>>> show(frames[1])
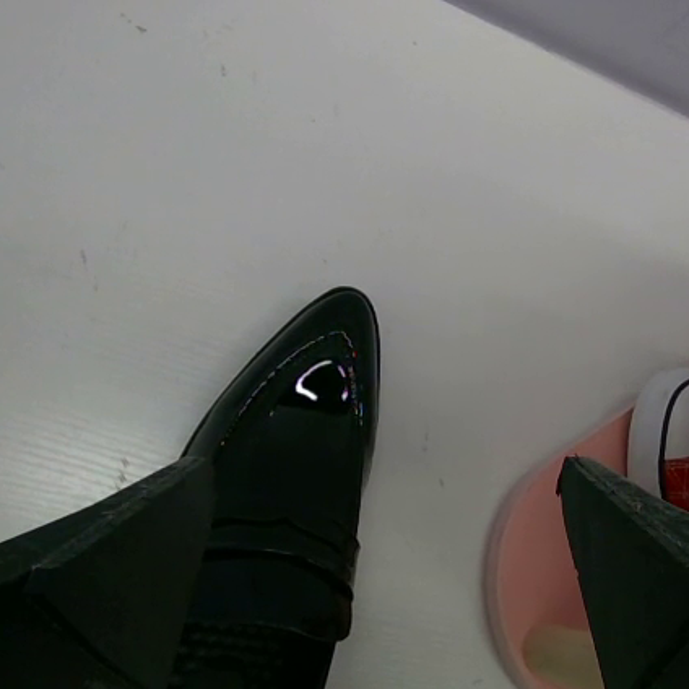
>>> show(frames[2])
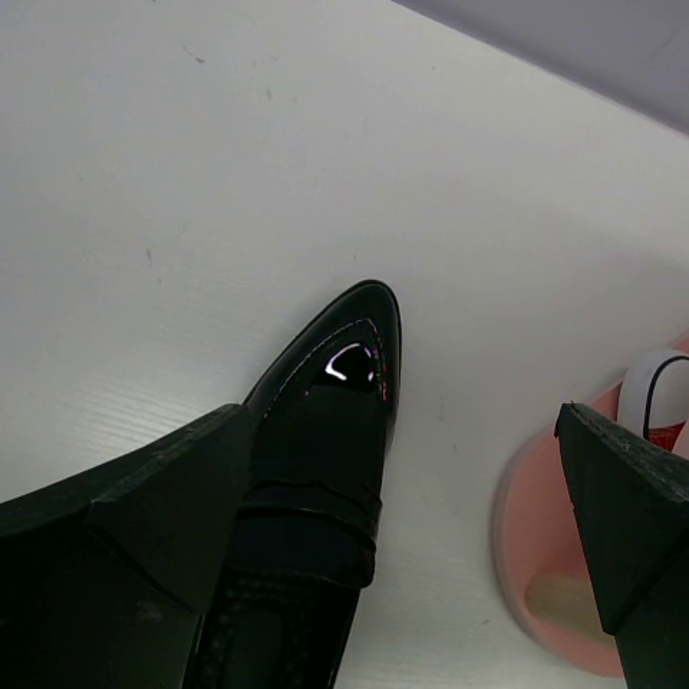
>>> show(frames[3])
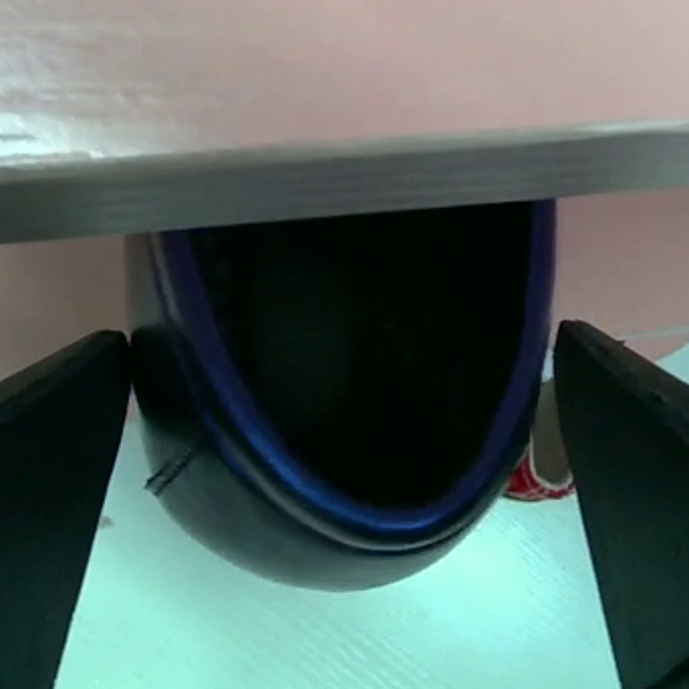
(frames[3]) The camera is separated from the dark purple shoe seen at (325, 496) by 10.9 centimeters.
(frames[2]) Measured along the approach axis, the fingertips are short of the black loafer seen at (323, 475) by 5.1 centimeters.
